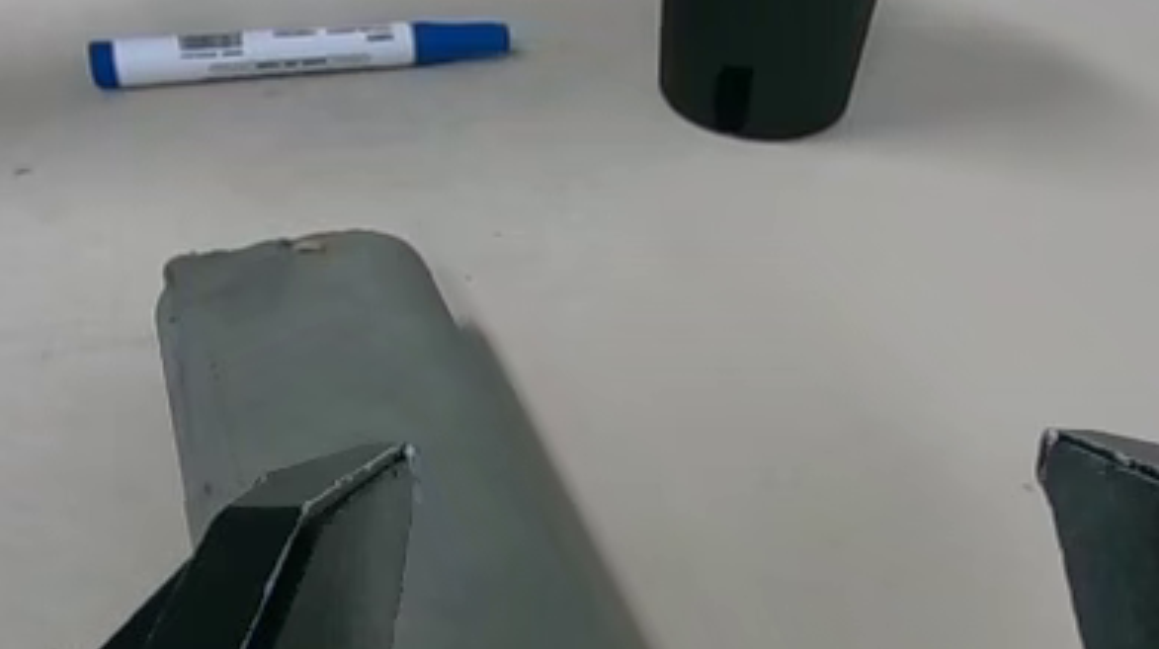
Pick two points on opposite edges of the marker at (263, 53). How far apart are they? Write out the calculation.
Real span ≈ 12.4 cm
Edges: (90, 65), (507, 38)
Apparent span = √((507 − 90)² + (65 − 38)²) = 418 px
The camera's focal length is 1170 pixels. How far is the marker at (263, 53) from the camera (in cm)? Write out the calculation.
Depth = focal length × real span / apparent span = 1170 × 12.4 / 418 = 34.7 cm
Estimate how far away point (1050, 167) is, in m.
0.34
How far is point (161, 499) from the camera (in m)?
0.22
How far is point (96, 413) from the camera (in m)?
0.24
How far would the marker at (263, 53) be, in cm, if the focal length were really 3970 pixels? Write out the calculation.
Depth = focal length × real span / apparent span = 3970 × 12.4 / 418 = 117.8 cm
